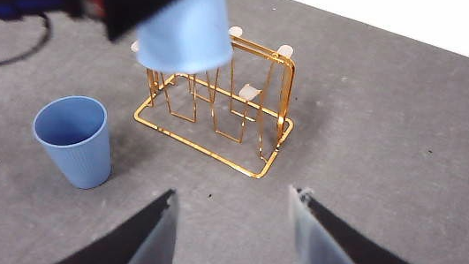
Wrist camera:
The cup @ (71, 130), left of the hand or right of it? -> Left.
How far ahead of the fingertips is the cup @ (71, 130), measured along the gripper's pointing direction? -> About 0.366 m.
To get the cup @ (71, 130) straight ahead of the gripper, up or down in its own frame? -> Down.
